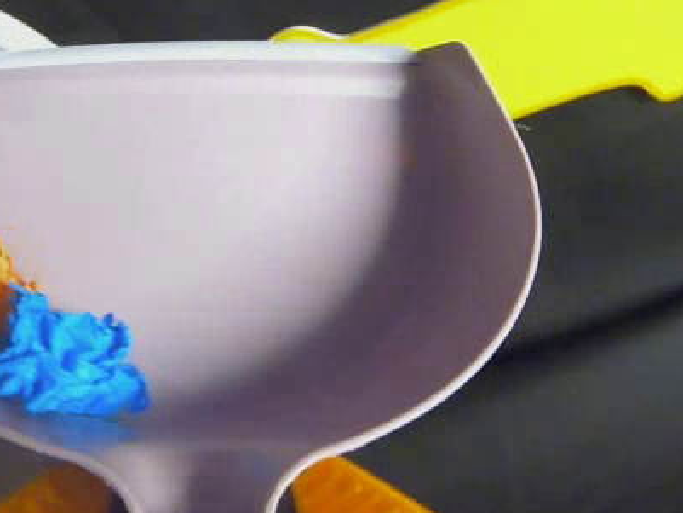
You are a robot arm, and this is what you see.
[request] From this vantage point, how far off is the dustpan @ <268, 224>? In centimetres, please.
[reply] 15.9
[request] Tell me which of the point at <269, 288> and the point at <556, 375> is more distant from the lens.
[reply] point at <556, 375>
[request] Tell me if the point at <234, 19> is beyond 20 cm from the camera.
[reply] yes
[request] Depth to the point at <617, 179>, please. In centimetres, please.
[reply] 46.7
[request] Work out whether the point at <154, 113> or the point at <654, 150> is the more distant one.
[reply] point at <654, 150>
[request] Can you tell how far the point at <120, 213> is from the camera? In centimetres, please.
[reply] 15.0
